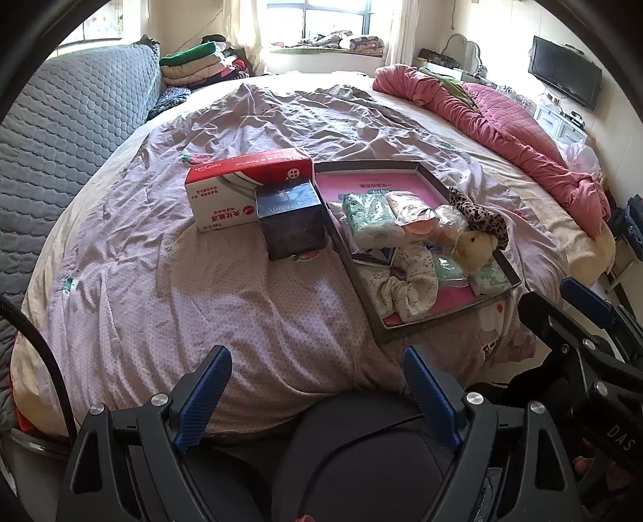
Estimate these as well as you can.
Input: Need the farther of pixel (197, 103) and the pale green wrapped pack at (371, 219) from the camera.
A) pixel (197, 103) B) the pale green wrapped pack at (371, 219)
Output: A
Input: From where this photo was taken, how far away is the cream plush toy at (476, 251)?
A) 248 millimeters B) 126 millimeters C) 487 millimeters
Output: A
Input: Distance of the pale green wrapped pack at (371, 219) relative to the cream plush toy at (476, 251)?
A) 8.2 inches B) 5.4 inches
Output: B
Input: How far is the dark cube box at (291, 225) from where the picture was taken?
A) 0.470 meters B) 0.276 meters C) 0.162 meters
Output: B
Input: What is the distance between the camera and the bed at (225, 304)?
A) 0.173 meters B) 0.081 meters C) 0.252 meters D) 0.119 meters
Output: C
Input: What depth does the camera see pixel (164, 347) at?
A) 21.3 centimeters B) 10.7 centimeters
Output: A
